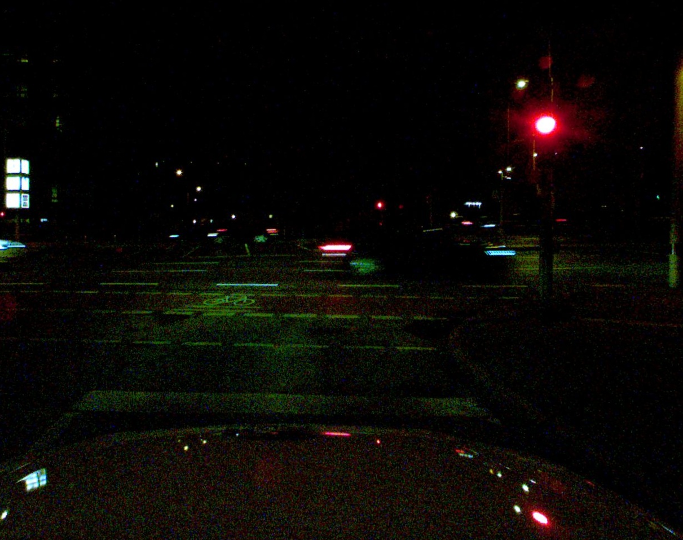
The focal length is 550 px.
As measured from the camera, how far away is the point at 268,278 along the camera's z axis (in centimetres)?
1462

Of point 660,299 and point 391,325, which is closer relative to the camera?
point 391,325

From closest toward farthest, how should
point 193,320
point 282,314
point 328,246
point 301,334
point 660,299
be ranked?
point 301,334 → point 193,320 → point 282,314 → point 660,299 → point 328,246

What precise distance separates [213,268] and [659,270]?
12964mm

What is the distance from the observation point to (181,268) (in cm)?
1737

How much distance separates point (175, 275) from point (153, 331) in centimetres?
806

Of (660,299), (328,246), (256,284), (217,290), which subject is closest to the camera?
(660,299)

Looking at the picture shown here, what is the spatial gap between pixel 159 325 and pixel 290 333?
199 cm

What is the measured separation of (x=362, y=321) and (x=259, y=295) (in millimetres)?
3236

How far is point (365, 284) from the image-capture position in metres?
13.7

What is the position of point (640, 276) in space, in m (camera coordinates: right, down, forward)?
(7.60, 0.09, 15.62)

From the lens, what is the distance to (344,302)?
1074 centimetres

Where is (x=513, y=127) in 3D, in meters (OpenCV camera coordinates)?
(15.41, -13.04, 52.31)

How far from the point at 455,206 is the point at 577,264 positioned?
46027 mm

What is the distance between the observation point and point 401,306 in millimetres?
10363

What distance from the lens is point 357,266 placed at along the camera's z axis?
49.2 feet

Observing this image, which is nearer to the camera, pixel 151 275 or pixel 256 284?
pixel 256 284

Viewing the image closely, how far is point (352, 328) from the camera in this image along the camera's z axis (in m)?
8.20

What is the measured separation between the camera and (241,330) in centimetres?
773

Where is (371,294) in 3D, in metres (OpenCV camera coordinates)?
(0.56, 0.50, 11.90)

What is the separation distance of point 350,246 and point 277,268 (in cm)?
364

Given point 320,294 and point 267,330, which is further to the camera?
point 320,294

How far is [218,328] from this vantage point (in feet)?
25.7
